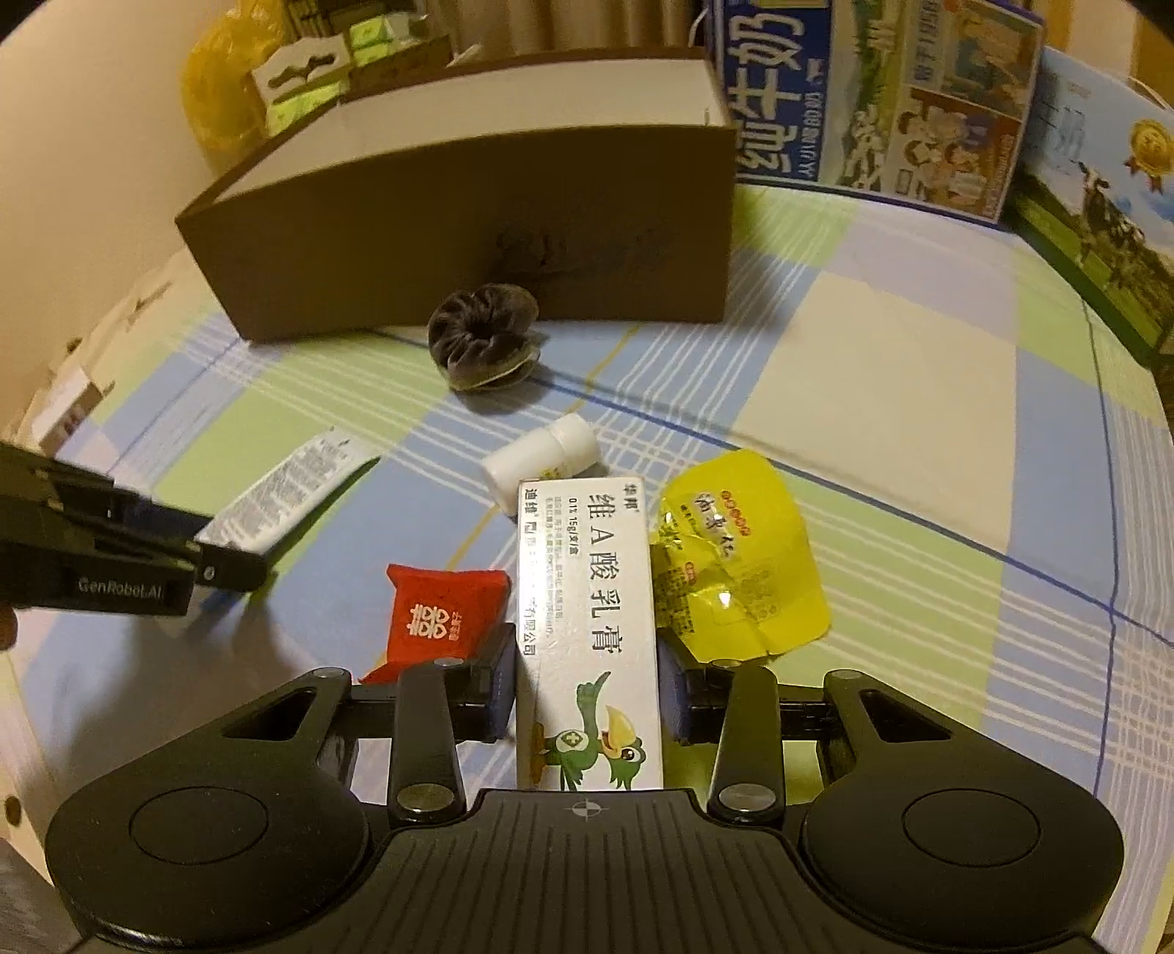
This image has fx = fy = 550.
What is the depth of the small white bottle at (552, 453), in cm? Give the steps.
Real size ≈ 5.0 cm
Endpoints: (490, 492), (592, 430)
Size in pixels = √((592 − 490)² + (492 − 430)²) = 119 px
Depth = focal length × real size / size in pixels = 550 × 5.0 / 119 = 23.1 cm
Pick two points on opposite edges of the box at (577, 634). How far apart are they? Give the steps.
Real size ≈ 3.4 cm
Endpoints: (517, 636), (655, 632)
Size in pixels = √((655 − 517)² + (636 − 632)²) = 138 px
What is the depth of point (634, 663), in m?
0.127
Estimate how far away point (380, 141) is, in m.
0.416
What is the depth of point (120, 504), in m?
0.186
